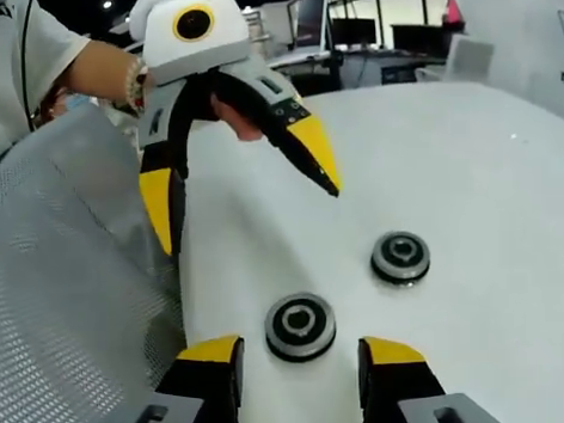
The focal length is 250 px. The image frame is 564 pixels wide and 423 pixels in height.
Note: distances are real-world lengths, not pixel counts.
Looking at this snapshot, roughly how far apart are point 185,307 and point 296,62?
678 mm

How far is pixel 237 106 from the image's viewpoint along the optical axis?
0.174 meters

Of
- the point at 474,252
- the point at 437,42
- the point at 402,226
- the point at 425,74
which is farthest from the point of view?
the point at 437,42

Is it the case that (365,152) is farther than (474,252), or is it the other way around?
(365,152)

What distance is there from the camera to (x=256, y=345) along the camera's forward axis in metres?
0.146

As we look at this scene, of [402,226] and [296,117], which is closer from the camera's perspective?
[296,117]

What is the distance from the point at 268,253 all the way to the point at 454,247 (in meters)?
0.158

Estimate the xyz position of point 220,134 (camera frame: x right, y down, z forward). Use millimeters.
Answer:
(-129, -159, 497)

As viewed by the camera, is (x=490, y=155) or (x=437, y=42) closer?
(x=490, y=155)

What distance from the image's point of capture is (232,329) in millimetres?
158

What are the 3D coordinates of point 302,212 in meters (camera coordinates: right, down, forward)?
(0.020, 0.001, 0.245)

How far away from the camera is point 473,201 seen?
0.684 feet

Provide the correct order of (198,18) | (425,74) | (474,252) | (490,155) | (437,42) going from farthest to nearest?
1. (437,42)
2. (425,74)
3. (490,155)
4. (474,252)
5. (198,18)

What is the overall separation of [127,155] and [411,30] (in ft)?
11.706

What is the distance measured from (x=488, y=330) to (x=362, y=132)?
34.3 cm

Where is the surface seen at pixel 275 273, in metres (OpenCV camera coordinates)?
(-0.005, 0.048, 0.192)

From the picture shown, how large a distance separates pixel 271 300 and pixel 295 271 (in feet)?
0.099

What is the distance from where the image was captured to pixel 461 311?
0.129 meters

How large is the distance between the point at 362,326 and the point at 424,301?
1.87 inches

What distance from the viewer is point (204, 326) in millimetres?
162

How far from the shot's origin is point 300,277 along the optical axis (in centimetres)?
18.4

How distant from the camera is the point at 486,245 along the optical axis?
0.535 ft

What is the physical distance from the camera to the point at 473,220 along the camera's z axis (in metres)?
0.188
